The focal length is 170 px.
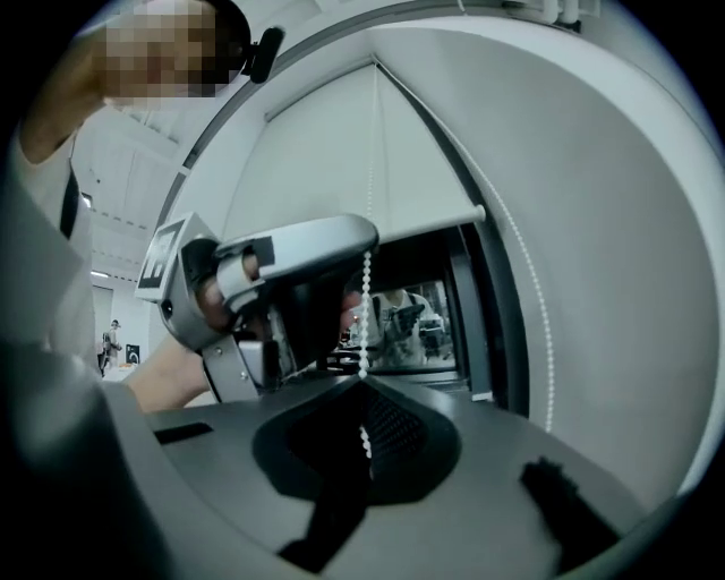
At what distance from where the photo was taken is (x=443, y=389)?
263 mm

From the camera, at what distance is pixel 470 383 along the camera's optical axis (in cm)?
23.6

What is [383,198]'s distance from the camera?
10.85 inches

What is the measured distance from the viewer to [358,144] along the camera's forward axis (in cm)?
33.7

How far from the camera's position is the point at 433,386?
0.277 meters

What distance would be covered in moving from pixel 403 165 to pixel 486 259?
22.4 cm

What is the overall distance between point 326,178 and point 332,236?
13.34 inches

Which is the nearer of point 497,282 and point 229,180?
point 497,282

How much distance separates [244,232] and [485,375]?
0.689 meters

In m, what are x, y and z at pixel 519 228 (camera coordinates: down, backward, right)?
(-0.079, -0.163, 0.193)

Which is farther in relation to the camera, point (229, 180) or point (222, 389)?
point (229, 180)

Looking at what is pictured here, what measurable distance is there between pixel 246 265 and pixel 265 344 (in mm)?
52

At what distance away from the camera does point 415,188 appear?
25.7 centimetres

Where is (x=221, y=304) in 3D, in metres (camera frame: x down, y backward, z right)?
(0.008, -0.092, -0.093)

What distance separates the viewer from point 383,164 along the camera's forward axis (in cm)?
29.3

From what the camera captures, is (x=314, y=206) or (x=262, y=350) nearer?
(x=262, y=350)

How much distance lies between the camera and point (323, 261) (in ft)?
0.334
